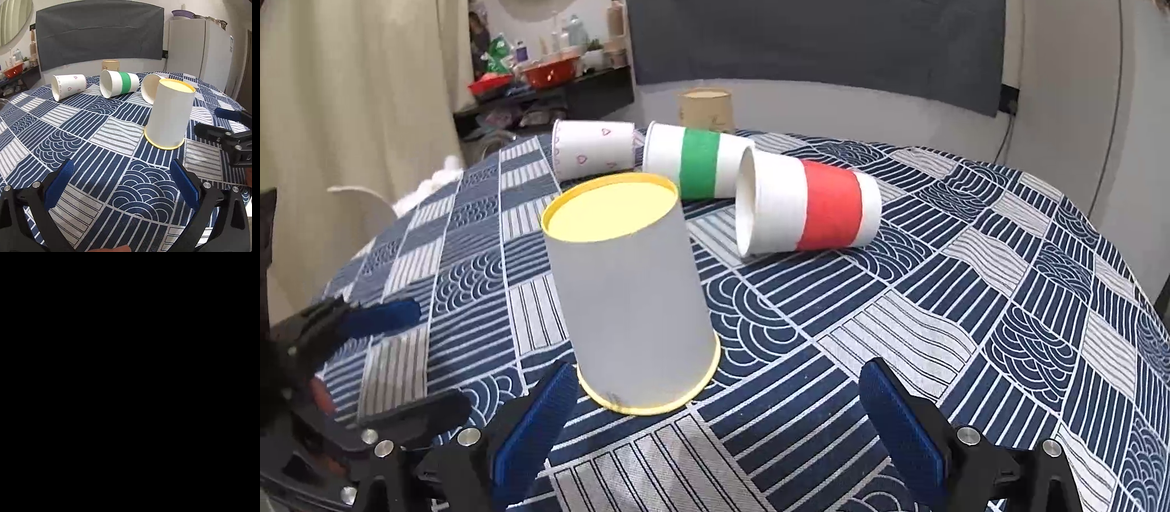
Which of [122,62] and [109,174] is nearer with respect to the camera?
[109,174]

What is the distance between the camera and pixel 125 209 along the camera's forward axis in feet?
0.34

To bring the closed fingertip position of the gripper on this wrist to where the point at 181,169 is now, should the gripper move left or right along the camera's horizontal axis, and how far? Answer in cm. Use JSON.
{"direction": "right", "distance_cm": 5.3}

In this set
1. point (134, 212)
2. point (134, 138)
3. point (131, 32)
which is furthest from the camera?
point (131, 32)

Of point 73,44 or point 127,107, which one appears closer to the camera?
point 127,107

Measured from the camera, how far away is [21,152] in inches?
5.74

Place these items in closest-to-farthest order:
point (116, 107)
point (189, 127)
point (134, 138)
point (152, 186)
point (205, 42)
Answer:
1. point (152, 186)
2. point (134, 138)
3. point (189, 127)
4. point (116, 107)
5. point (205, 42)

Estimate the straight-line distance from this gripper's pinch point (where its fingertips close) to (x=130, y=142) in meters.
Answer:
0.05

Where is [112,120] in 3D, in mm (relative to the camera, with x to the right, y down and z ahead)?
(-25, -10, 224)

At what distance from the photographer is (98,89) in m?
0.34

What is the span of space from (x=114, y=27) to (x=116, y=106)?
904 mm

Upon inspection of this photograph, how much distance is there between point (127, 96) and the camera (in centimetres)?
31.3

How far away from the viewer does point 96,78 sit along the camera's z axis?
43.8 centimetres

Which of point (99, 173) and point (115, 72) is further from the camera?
point (115, 72)

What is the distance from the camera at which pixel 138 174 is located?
14.1cm

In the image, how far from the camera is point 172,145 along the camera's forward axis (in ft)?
0.56

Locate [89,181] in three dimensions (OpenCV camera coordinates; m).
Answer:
(-0.043, 0.067, 0.128)

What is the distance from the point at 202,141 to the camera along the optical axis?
0.616 ft

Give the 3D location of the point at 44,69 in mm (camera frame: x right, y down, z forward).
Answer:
(-691, -490, 767)

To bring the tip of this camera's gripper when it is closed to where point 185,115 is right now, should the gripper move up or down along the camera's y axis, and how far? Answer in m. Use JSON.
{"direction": "up", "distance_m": 0.049}

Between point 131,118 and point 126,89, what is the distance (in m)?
0.10

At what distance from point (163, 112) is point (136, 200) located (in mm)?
113

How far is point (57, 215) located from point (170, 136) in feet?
0.58

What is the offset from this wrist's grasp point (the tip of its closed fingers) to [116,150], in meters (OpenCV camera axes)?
(-0.008, 0.001, 0.039)

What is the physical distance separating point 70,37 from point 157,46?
0.79m

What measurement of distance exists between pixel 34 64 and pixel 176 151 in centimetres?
111.9

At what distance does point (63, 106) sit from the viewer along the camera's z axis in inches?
10.45
